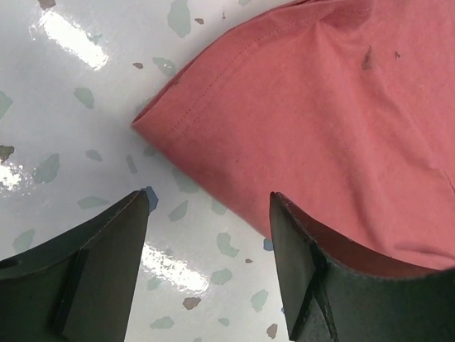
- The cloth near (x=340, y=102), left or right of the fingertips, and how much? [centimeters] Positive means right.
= 8.6
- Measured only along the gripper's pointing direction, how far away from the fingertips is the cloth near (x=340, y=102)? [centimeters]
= 8.4
